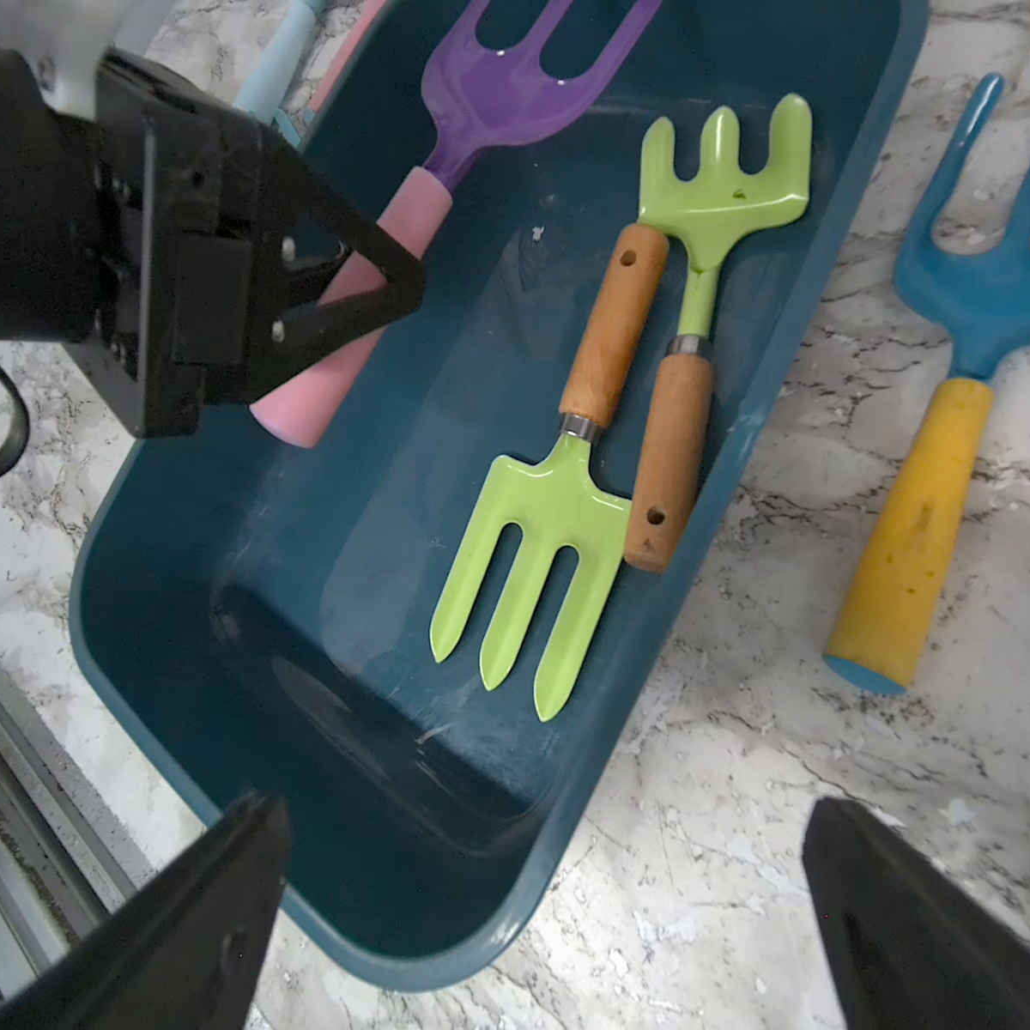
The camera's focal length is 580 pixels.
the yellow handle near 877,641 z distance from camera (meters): 0.177
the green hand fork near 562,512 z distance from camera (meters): 0.236
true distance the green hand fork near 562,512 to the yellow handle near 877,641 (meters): 0.116
